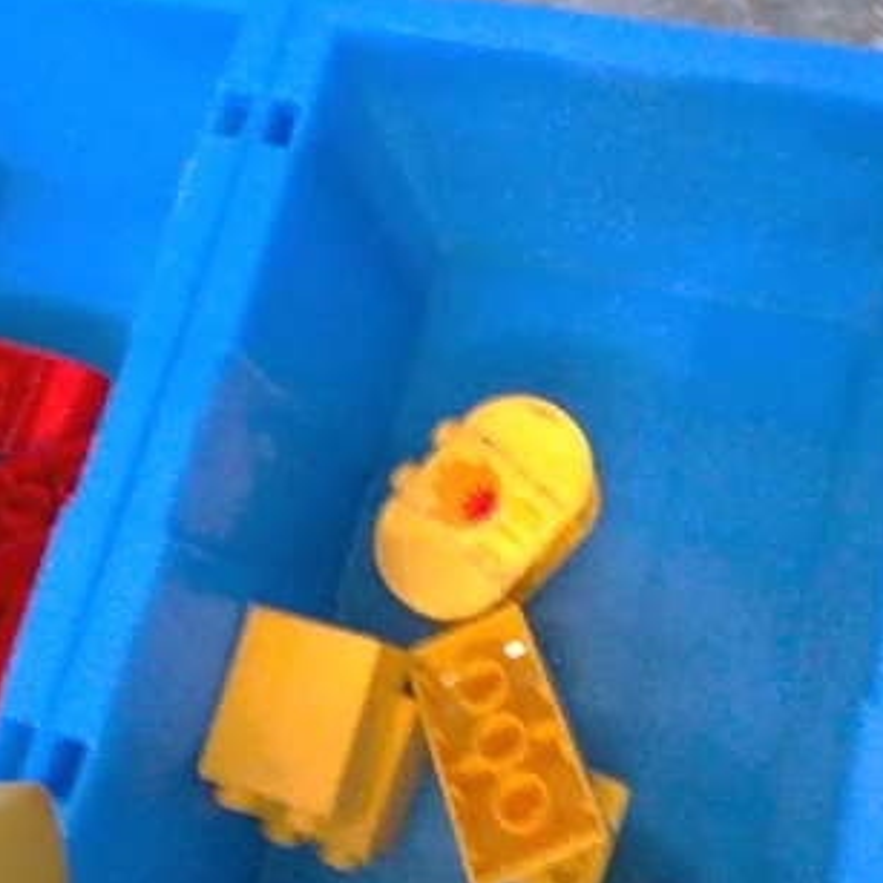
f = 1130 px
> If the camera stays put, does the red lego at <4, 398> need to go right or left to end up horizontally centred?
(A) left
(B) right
(B) right
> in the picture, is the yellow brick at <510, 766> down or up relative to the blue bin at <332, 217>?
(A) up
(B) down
(B) down
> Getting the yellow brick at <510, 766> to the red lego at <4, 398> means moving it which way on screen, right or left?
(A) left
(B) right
(A) left
